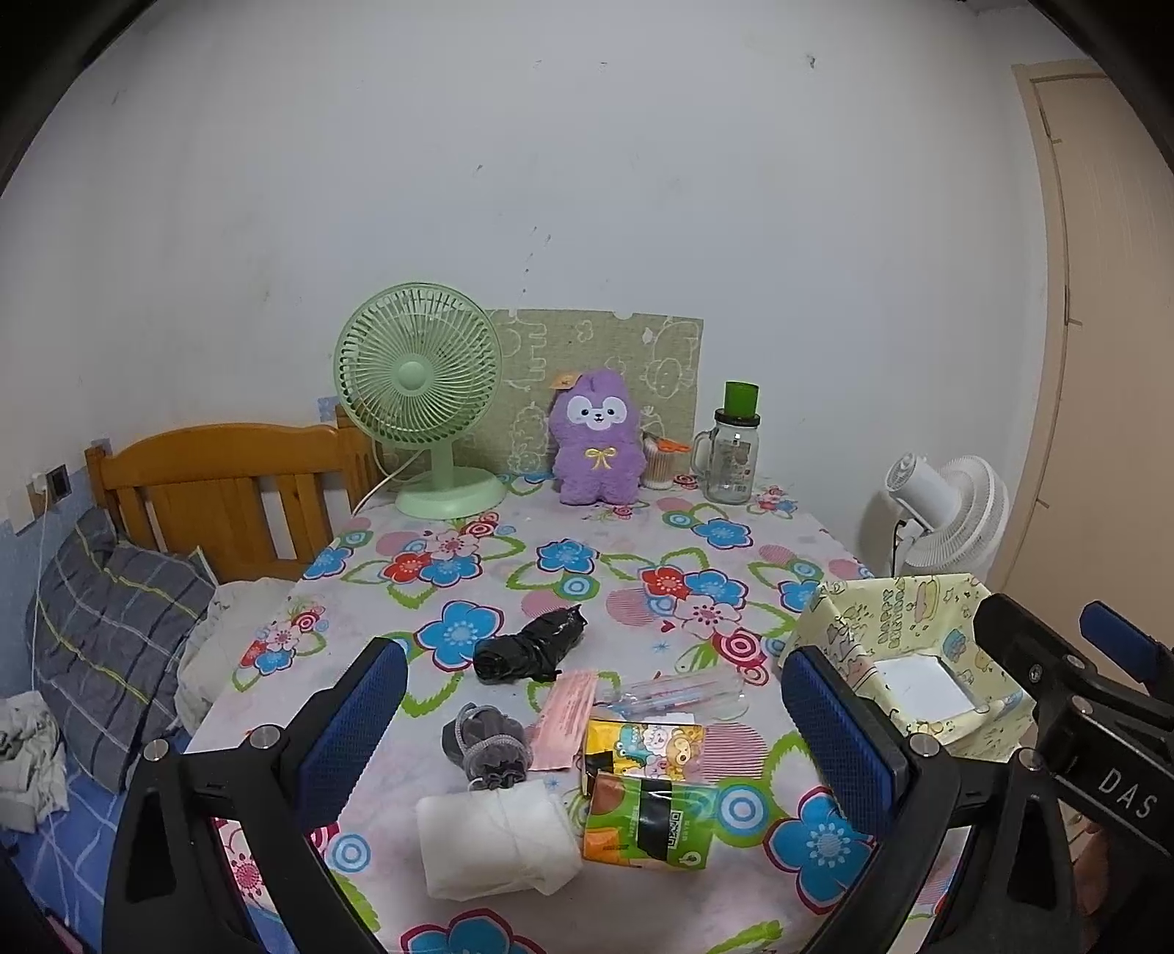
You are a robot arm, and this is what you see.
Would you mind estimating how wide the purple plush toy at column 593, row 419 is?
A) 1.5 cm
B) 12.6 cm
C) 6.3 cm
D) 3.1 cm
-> B) 12.6 cm
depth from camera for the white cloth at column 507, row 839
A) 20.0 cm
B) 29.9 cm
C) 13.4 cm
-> A) 20.0 cm
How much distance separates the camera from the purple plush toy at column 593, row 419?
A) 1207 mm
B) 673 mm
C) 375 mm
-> B) 673 mm
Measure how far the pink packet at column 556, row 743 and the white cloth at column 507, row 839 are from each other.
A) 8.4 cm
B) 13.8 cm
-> A) 8.4 cm
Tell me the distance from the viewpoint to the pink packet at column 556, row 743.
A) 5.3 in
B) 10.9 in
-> B) 10.9 in
